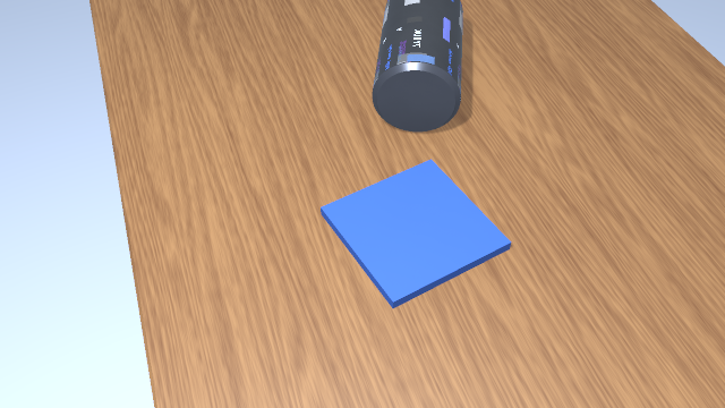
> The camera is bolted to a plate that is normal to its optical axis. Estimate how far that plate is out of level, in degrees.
Around 43 degrees.
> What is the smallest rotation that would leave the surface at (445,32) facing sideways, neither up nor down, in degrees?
Around 56 degrees.
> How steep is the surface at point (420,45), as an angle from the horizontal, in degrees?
Around 1 degree.
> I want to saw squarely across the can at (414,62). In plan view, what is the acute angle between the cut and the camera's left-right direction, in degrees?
Around 6 degrees.
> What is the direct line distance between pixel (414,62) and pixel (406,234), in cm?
Around 12.5 cm.
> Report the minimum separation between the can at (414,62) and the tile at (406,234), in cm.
Around 3.3 cm.
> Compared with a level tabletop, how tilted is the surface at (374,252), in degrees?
Around 0 degrees.
